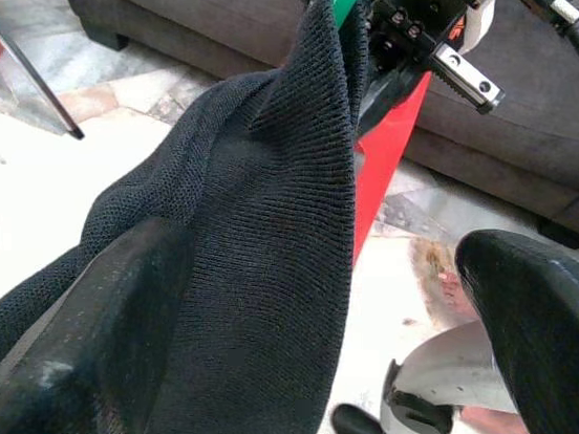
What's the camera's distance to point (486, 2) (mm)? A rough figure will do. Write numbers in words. one hundred seventy-five millimetres
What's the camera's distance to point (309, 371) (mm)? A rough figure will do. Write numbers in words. one hundred five millimetres
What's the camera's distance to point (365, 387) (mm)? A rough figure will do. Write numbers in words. eight hundred twenty-nine millimetres
